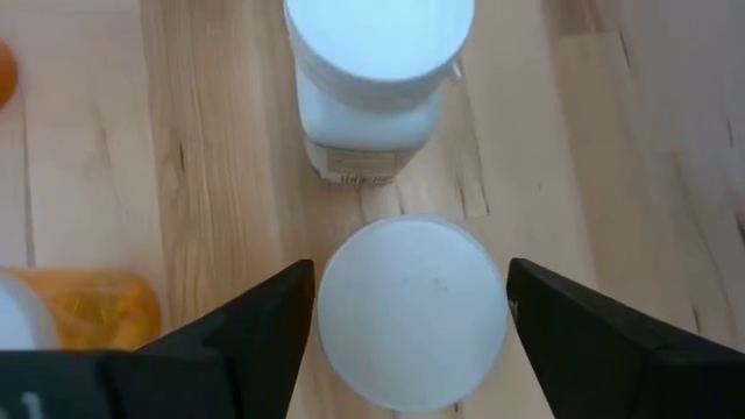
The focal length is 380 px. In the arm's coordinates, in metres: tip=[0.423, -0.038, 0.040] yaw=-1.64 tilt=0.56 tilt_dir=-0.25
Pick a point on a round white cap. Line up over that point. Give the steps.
Round white cap: at (387, 40)
Going straight down, the gripper lands at: (415, 276)
Gap right in the image: about -0.013 m
Gap up in the image: about 0.045 m
Image right, in the arm's axes = (cos(yaw), sin(yaw)) = (cos(-1.64), sin(-1.64)) = (-0.069, -0.998)
Image up, in the arm's axes = (-sin(yaw), cos(yaw)) = (0.998, -0.069)
Move = gap right * image right + gap up * image up = -0.013 * (-0.069, -0.998) + 0.045 * (0.998, -0.069) = (0.046, 0.010) m
Target = tip + move = (0.423, -0.038) + (0.046, 0.010) = (0.469, -0.028) m
Distance to move = sqrt(0.046^2 + 0.010^2) = 0.047 m
Lined up before moving (within 0.02 m)? 0.047 >= 0.02, so no
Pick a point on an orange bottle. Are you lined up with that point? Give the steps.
Orange bottle: at (78, 309)
Going straight down, the gripper lands at: (415, 276)
Gap right in the image: about -0.089 m
Gap up in the image: about -0.009 m
Image right, in the arm's axes = (cos(yaw), sin(yaw)) = (cos(-1.64), sin(-1.64)) = (-0.069, -0.998)
Image up, in the arm's axes = (-sin(yaw), cos(yaw)) = (0.998, -0.069)
Move = gap right * image right + gap up * image up = -0.089 * (-0.069, -0.998) + (-0.009) * (0.998, -0.069) = (-0.003, 0.089) m
Target = tip + move = (0.423, -0.038) + (-0.003, 0.089) = (0.420, 0.051) m
Distance to move = sqrt((-0.003)^2 + 0.089^2) = 0.089 m
Lined up (within 0.02 m)? 0.089 >= 0.02, so no
